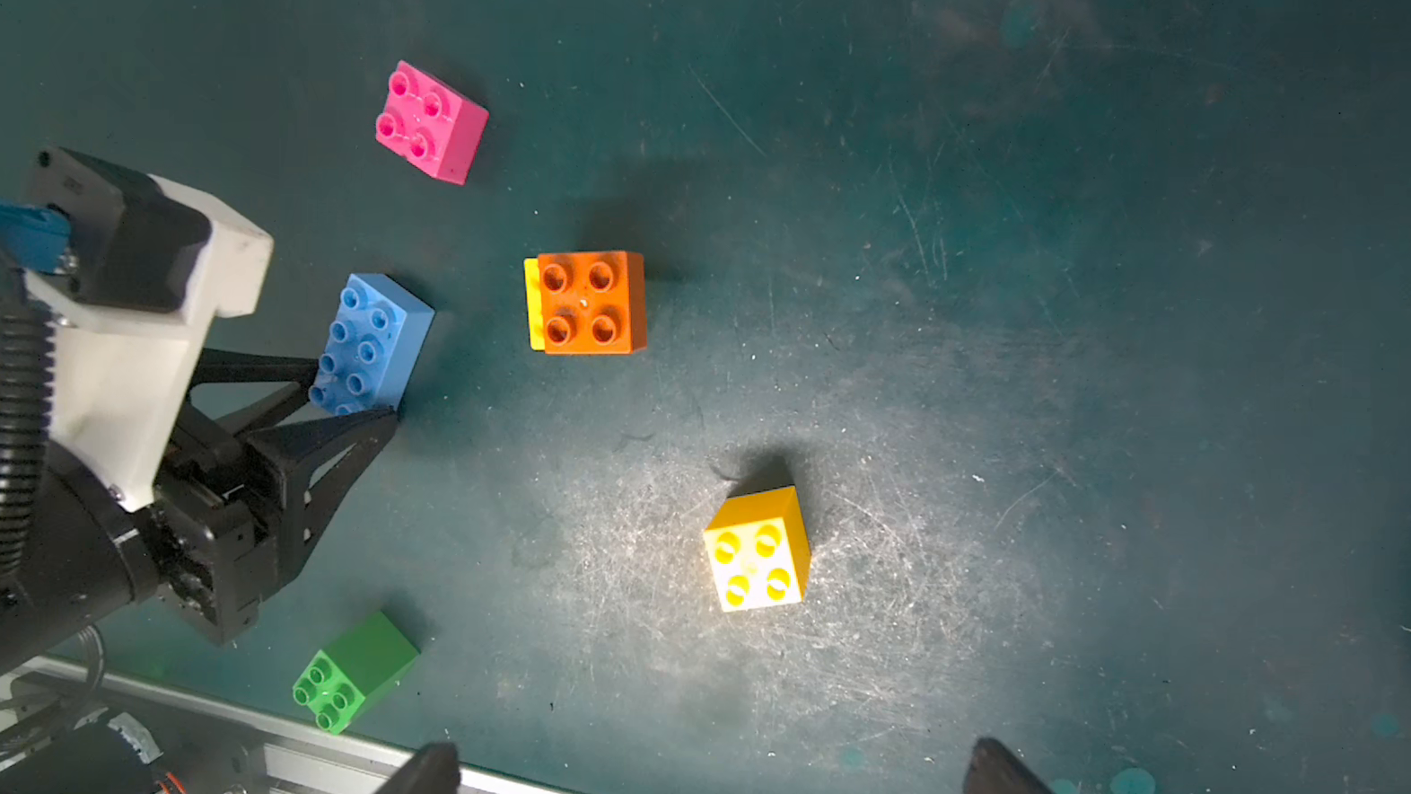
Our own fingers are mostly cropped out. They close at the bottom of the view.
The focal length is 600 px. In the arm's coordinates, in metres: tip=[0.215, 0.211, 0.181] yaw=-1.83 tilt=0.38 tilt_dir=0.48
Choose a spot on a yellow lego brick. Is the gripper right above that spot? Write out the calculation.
Yellow lego brick: pixel (756, 534)
Going straight down, the gripper lands at: (798, 499)
Error right in the image ~ -0.013 m
Error up in the image ~ -0.006 m
Image right, in the arm's axes = (cos(yaw), sin(yaw)) = (cos(-1.83), sin(-1.83)) = (-0.256, -0.967)
Image up, in the arm's axes = (-sin(yaw), cos(yaw)) = (0.967, -0.256)
Move = error right * image right + error up * image up = -0.013 * (-0.256, -0.967) + (-0.006) * (0.967, -0.256) = (-0.002, 0.014) m
New position = tip + move = (0.215, 0.211) + (-0.002, 0.014) = (0.213, 0.225) m
Length of the move = sqrt((-0.002)**2 + 0.014**2) = 0.014 m
Lined up (within 0.02 m)? 0.014 < 0.02, so yes
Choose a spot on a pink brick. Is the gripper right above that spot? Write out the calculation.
Pink brick: pixel (426, 123)
Going straight down, the gripper lands at: (798, 499)
Error right in the image ~ -0.155 m
Error up in the image ~ 0.140 m
Image right, in the arm's axes = (cos(yaw), sin(yaw)) = (cos(-1.83), sin(-1.83)) = (-0.256, -0.967)
Image up, in the arm's axes = (-sin(yaw), cos(yaw)) = (0.967, -0.256)
Move = error right * image right + error up * image up = -0.155 * (-0.256, -0.967) + 0.140 * (0.967, -0.256) = (0.175, 0.114) m
New position = tip + move = (0.215, 0.211) + (0.175, 0.114) = (0.390, 0.325) m
Length of the move = sqrt(0.175**2 + 0.114**2) = 0.209 m
Lined up (within 0.02 m)? 0.209 >= 0.02, so no
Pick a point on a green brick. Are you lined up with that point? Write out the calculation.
Green brick: pixel (367, 658)
Going straight down, the gripper lands at: (798, 499)
Error right in the image ~ -0.213 m
Error up in the image ~ -0.094 m
Image right, in the arm's axes = (cos(yaw), sin(yaw)) = (cos(-1.83), sin(-1.83)) = (-0.256, -0.967)
Image up, in the arm's axes = (-sin(yaw), cos(yaw)) = (0.967, -0.256)
Move = error right * image right + error up * image up = -0.213 * (-0.256, -0.967) + (-0.094) * (0.967, -0.256) = (-0.036, 0.230) m
New position = tip + move = (0.215, 0.211) + (-0.036, 0.230) = (0.179, 0.441) m
Length of the move = sqrt((-0.036)**2 + 0.230**2) = 0.233 m
Lined up (within 0.02 m)? 0.233 >= 0.02, so no
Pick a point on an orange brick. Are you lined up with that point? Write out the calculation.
Orange brick: pixel (588, 295)
Going straight down, the gripper lands at: (798, 499)
Error right in the image ~ -0.068 m
Error up in the image ~ 0.073 m
Image right, in the arm's axes = (cos(yaw), sin(yaw)) = (cos(-1.83), sin(-1.83)) = (-0.256, -0.967)
Image up, in the arm's axes = (-sin(yaw), cos(yaw)) = (0.967, -0.256)
Move = error right * image right + error up * image up = -0.068 * (-0.256, -0.967) + 0.073 * (0.967, -0.256) = (0.088, 0.047) m
New position = tip + move = (0.215, 0.211) + (0.088, 0.047) = (0.303, 0.258) m
Length of the move = sqrt(0.088**2 + 0.047**2) = 0.100 m
Lined up (within 0.02 m)? 0.100 >= 0.02, so no
